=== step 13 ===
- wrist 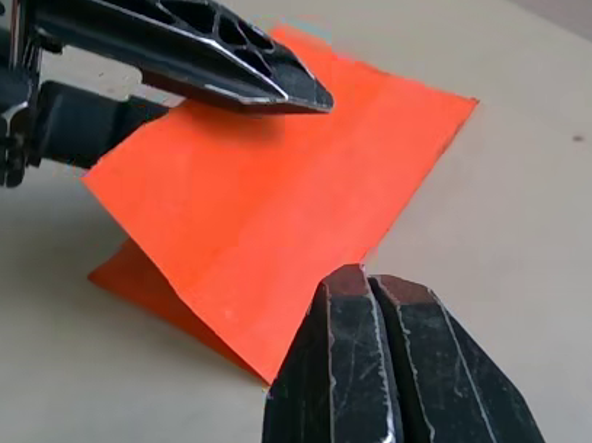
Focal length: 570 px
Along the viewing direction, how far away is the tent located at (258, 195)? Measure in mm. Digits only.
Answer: 168
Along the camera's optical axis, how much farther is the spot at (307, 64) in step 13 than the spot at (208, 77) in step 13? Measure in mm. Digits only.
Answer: 56
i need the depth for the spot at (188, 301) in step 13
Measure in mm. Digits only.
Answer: 153
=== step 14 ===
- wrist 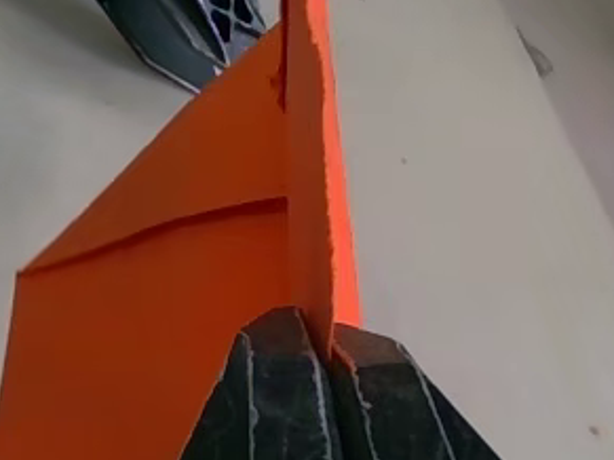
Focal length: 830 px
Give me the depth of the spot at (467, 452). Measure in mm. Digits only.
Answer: 69
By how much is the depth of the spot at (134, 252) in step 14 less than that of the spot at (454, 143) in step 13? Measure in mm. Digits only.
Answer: 43
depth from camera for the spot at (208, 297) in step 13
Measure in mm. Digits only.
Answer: 155
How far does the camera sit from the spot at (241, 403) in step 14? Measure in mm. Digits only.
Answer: 71
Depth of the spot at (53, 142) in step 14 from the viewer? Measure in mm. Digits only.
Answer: 236
